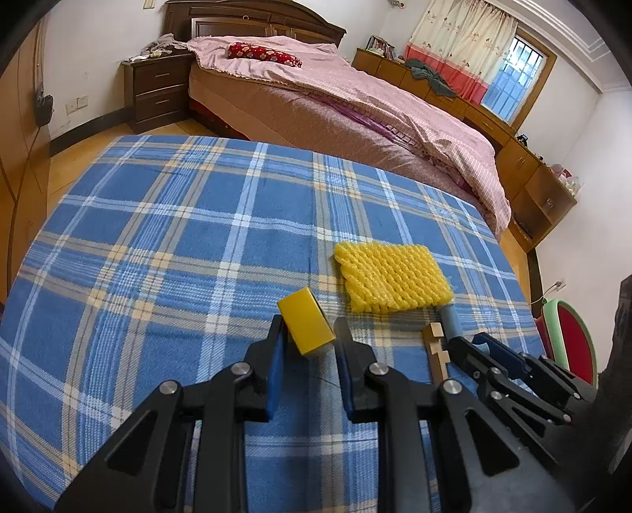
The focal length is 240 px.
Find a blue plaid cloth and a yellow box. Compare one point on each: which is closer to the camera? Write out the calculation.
Blue plaid cloth: pixel (165, 262), depth ≈ 13.8 cm
Yellow box: pixel (310, 330), depth ≈ 10.2 cm
Comparison: 10.2 < 13.8
Closer to the camera: yellow box
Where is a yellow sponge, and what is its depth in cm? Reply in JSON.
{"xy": [385, 276], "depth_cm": 16.1}
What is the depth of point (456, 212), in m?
0.299
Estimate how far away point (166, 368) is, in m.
0.102
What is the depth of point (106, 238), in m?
0.131
